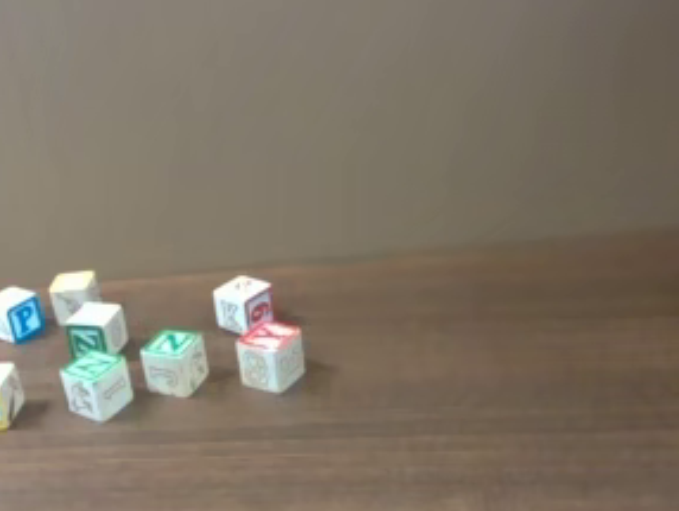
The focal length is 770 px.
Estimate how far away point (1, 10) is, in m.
0.576
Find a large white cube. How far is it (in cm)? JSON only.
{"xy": [96, 379], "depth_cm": 45.8}
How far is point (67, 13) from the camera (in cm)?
57.3
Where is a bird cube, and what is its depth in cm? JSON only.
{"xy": [174, 360], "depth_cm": 46.7}
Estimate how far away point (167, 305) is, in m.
0.601
